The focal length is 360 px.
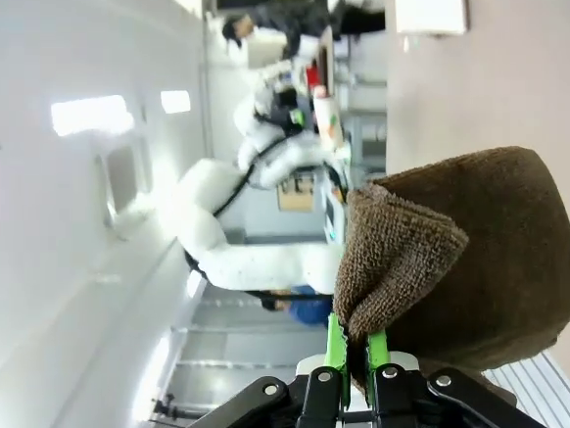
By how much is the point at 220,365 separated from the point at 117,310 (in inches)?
56.90

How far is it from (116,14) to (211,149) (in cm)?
337.0

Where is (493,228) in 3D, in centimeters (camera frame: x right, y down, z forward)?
(8.4, 0.5, 12.7)

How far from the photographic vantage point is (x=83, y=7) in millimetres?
2094

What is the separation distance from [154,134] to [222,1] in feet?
10.85

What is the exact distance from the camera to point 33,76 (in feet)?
5.50

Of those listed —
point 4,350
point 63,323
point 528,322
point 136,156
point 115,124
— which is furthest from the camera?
point 136,156

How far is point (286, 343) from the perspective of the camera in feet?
13.15

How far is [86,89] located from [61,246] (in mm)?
1191

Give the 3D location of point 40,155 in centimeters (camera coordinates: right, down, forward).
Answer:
(-149.4, -37.8, 181.9)

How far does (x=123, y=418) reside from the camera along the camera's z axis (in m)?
2.37

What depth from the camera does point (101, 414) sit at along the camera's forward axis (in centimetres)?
208.5

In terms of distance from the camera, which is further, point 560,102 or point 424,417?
point 560,102

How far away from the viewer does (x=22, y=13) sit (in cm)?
143.4

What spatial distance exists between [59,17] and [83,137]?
0.93 m

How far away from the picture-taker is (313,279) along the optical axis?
2.723ft

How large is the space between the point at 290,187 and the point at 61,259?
2.06 meters

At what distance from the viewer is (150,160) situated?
139.20 inches

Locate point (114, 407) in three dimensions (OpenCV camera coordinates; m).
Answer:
(-1.340, 1.495, 2.278)

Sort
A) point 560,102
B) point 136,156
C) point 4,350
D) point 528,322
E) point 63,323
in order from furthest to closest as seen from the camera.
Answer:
point 136,156 → point 63,323 → point 4,350 → point 560,102 → point 528,322

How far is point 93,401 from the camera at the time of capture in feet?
6.71

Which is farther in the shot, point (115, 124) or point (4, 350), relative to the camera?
point (115, 124)

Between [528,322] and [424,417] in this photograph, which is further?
[528,322]
